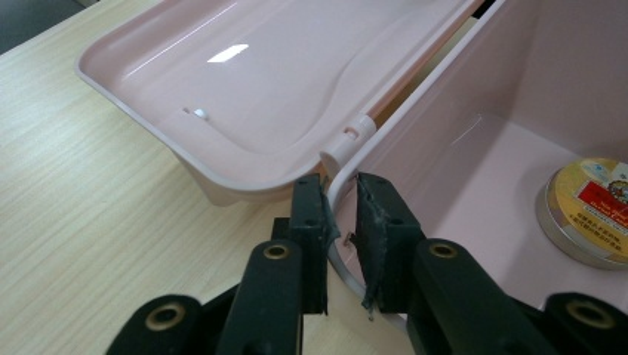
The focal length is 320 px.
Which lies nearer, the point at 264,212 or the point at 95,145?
the point at 264,212

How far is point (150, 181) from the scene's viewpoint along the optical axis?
252 millimetres

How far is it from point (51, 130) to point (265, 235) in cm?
22.1

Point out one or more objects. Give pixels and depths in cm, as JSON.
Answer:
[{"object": "round gold tin", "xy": [593, 207], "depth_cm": 21.2}]

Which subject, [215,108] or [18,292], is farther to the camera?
[18,292]

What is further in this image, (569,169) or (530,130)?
(530,130)

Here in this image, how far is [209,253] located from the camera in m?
0.223

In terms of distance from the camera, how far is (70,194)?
24.9cm

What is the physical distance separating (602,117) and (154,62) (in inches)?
11.70

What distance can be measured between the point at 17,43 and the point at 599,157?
1753mm

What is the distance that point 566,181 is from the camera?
22.3 centimetres

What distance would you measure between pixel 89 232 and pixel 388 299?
0.241 metres

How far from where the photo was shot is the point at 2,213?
242mm

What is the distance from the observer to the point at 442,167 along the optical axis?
0.823 ft

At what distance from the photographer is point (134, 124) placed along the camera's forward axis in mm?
281

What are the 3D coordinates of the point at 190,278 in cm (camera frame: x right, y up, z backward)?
(-8.3, -6.8, -21.5)

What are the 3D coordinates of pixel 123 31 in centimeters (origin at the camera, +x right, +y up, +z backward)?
(-10.4, 8.0, -17.4)

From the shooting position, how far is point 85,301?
21.0cm
